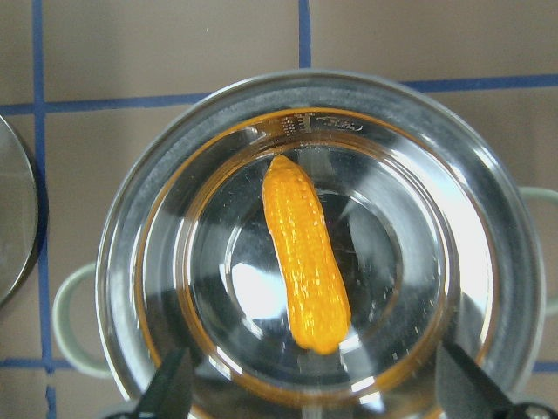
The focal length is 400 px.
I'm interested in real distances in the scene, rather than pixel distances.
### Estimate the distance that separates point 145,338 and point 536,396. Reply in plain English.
Around 317 mm, point to point.

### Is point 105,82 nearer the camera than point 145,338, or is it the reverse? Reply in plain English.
point 145,338

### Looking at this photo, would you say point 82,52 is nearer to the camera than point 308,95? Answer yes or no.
no

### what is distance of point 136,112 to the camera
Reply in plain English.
361 mm from the camera.

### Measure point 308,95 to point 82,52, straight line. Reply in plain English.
Around 253 mm, point to point.

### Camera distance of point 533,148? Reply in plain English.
329 mm.

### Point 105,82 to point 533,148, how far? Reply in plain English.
Estimated: 372 mm.

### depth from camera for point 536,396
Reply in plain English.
About 332 mm.

